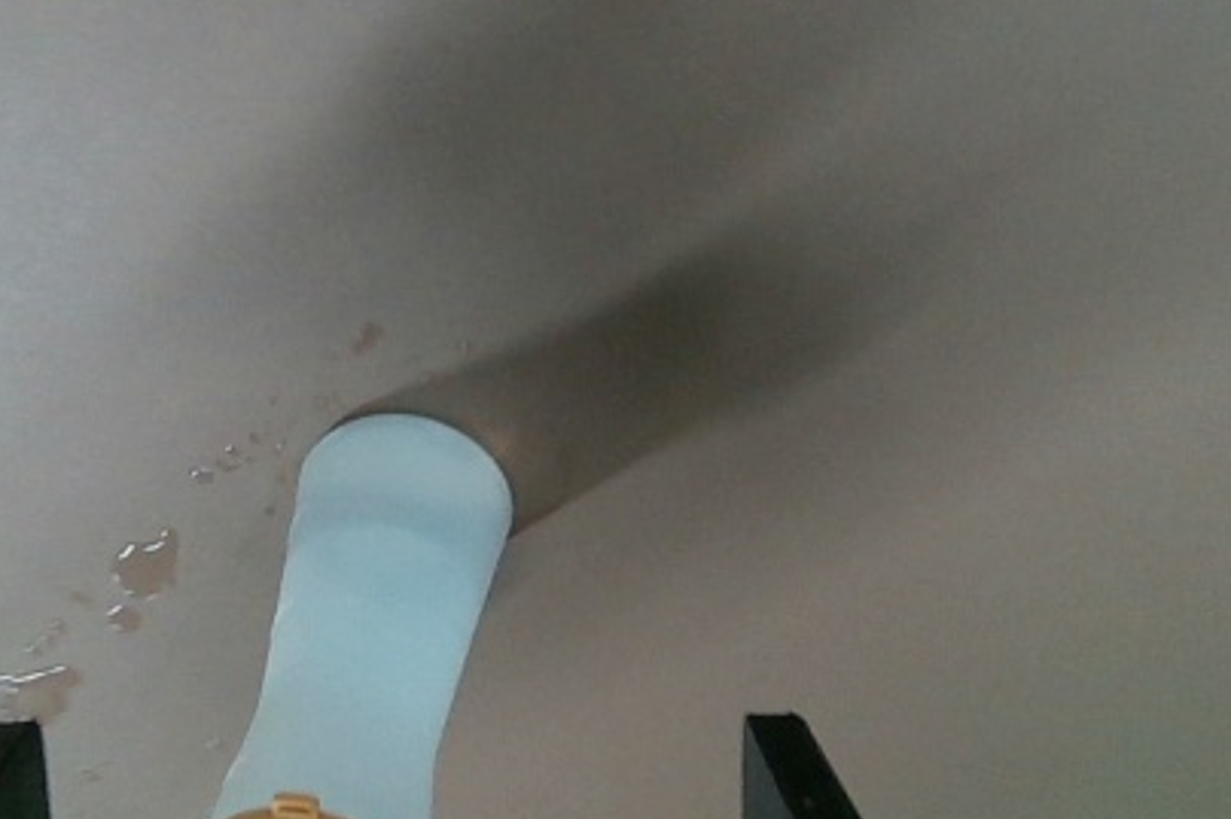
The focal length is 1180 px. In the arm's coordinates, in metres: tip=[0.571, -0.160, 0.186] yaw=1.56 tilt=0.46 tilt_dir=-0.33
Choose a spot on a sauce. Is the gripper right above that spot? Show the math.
Sauce: at (351, 744)
Spot straight below the gripper: (532, 157)
Error right in the picture: about -0.027 m
Error up in the picture: about -0.085 m
Picture right, in the arm's axes = (cos(yaw), sin(yaw)) = (cos(1.56), sin(1.56)) = (0.011, 1.000)
Picture up, in the arm's axes = (-sin(yaw), cos(yaw)) = (-1.000, 0.011)
Move = error right * picture right + error up * picture up = -0.027 * (0.011, 1.000) + (-0.085) * (-1.000, 0.011) = (0.085, -0.028) m
New position = tip + move = (0.571, -0.160) + (0.085, -0.028) = (0.656, -0.188) m
Length of the move = sqrt(0.085^2 + (-0.028)^2) = 0.089 m
Lined up (within 0.02 m)? 0.089 >= 0.02, so no
